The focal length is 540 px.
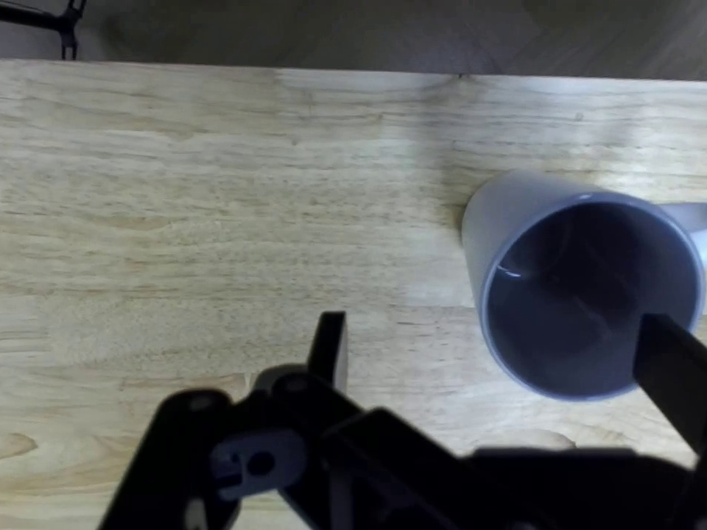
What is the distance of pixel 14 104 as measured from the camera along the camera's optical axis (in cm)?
32.2

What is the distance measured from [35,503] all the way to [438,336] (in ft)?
1.035

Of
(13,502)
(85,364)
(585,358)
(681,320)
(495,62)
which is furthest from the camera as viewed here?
(495,62)

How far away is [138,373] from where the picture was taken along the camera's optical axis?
368mm

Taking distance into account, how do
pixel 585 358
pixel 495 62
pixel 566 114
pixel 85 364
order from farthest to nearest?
pixel 495 62
pixel 85 364
pixel 566 114
pixel 585 358

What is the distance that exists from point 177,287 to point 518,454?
29.0 cm

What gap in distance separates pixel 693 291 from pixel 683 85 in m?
0.155

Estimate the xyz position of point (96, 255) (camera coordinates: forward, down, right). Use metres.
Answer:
(0.345, -0.006, -0.157)

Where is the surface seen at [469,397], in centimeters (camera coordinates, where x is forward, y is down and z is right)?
(35.6, 8.9, 7.8)

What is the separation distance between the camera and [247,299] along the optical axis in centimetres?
34.7

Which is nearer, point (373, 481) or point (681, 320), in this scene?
point (373, 481)

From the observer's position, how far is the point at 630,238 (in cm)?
23.6

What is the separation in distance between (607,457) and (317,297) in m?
0.259

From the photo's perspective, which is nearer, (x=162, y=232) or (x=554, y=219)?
(x=554, y=219)

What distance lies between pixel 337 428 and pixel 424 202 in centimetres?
23.9

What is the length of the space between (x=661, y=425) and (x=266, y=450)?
0.335 meters

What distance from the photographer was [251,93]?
12.20 inches

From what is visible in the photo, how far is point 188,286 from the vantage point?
1.138ft

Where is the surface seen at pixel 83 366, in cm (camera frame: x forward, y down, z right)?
(37.0, 6.7, -17.6)

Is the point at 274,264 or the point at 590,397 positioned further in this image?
the point at 274,264

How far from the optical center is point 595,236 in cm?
27.8

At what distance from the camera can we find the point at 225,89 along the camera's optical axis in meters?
0.310

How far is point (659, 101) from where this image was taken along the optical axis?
0.293 metres
